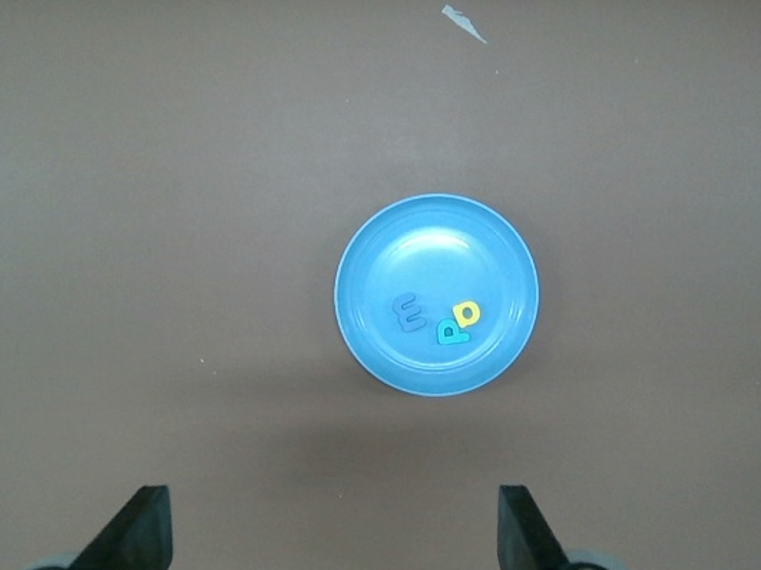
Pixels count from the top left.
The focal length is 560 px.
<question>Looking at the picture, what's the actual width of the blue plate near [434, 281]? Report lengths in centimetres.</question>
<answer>19.7</answer>
